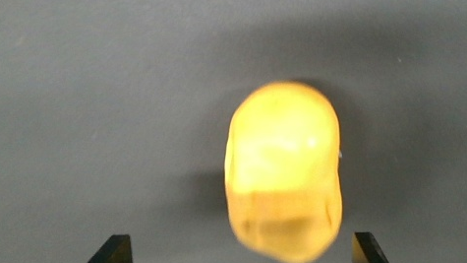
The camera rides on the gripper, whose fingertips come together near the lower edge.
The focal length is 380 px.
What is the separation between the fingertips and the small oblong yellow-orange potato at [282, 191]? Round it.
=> 3 centimetres
